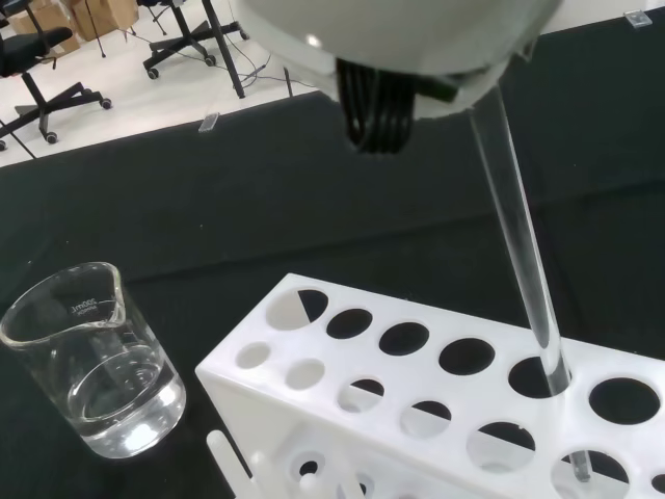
### The surface at (96,379) is how far from the camera? Round it. Say it as you would aloud.
thirty-five centimetres

### Please compute the straight-line distance between the surface at (386,225) and the surface at (14,73). Round it. Say it as you would aloud.
three hundred thirty-three centimetres

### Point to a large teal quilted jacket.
no large teal quilted jacket in view

### Locate a white test tube rack with one point.
(416,384)

